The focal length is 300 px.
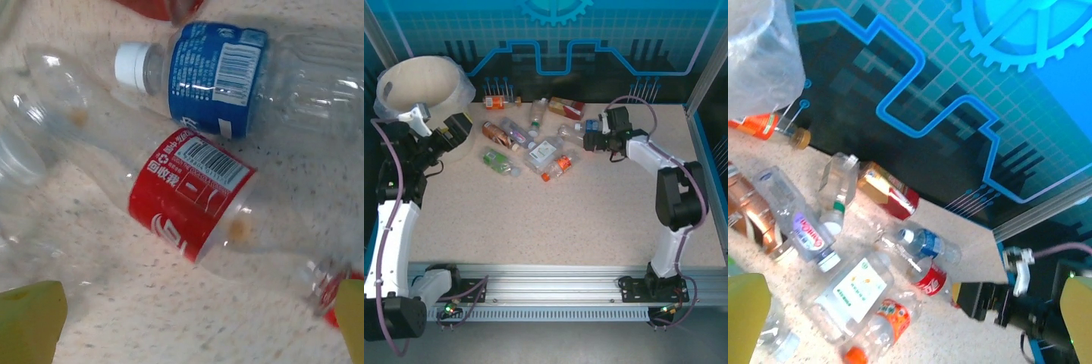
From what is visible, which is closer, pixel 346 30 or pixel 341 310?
pixel 341 310

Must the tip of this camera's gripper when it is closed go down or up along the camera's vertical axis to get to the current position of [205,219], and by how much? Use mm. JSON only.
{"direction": "up", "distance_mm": 19}

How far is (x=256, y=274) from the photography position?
0.182 m

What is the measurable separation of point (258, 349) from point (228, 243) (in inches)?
2.54

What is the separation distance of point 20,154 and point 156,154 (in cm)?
10.0

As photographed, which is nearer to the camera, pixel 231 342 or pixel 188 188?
pixel 188 188

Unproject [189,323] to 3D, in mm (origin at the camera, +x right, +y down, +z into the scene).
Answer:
(5, 88, 182)

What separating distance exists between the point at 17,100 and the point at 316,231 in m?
0.205

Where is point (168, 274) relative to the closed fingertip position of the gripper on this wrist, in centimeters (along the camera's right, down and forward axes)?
(-1.4, 2.4, 9.9)

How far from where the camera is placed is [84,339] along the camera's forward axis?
0.192 m

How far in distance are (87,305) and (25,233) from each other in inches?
2.78

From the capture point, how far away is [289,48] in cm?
14.8

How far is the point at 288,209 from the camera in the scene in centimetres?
18.7

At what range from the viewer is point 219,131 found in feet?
0.569

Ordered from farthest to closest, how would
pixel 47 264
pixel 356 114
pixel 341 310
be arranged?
1. pixel 47 264
2. pixel 356 114
3. pixel 341 310

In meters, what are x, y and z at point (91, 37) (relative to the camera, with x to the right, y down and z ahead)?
(-0.074, -0.120, 0.249)

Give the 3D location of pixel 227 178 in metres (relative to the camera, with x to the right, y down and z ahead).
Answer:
(0.021, -0.002, 0.138)

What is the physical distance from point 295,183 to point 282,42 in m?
0.086

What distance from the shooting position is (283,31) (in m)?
0.218

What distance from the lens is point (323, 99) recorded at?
144 millimetres

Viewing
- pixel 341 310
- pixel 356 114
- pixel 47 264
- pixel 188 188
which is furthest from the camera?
pixel 47 264

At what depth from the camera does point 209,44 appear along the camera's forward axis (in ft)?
0.503

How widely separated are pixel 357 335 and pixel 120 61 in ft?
0.585

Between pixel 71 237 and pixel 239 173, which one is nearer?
pixel 239 173

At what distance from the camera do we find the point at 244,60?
5.83 inches

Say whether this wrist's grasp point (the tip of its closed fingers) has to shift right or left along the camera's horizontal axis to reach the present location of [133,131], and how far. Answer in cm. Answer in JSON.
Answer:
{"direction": "left", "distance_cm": 3.1}

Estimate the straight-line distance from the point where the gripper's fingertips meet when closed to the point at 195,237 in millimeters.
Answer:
46
